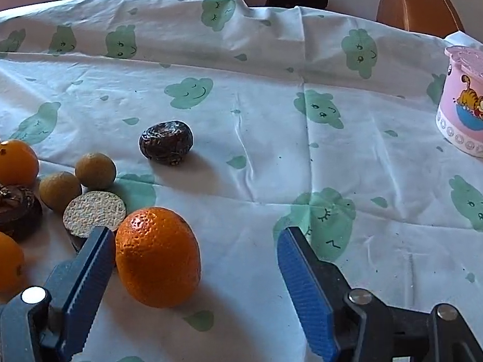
If a crop mistakenly cut the small orange fruit at 157,249 out of the photo, which half was kept, right or left? Answer: Right.
A scanner reads this picture one horizontal line at a time, beginning with the top line. Which of the dark round fruit at 166,141 or the small orange fruit at 157,249 does it reach first? Answer: The dark round fruit.
If the image were cropped to keep only x < width / 2, would the small orange fruit at 157,249 be cut out? Answer: No.
In a depth map from this camera where larger values mean farther, would the dark round fruit at 166,141 have a smaller value than the small orange fruit at 157,249? Answer: No.
